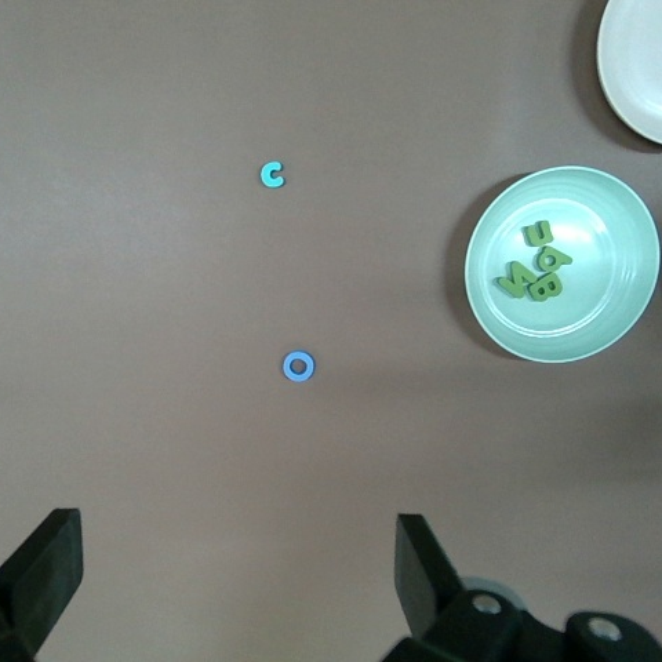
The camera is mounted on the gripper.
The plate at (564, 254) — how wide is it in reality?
approx. 7.8 inches

